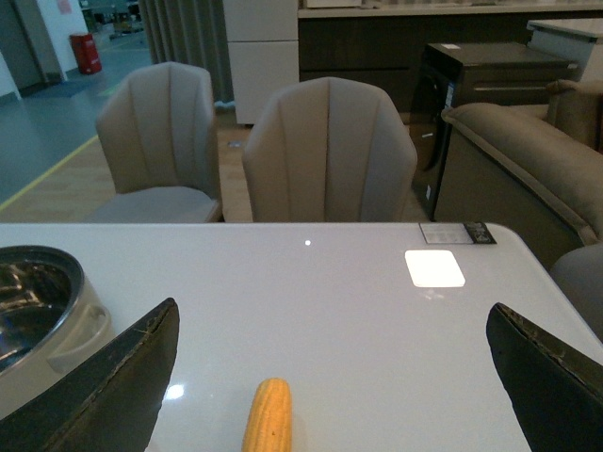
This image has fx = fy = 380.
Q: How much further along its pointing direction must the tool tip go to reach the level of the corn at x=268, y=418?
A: Approximately 15.2 cm.
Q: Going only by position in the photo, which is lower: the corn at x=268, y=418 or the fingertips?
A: The corn at x=268, y=418.
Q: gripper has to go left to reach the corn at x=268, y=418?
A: Yes.
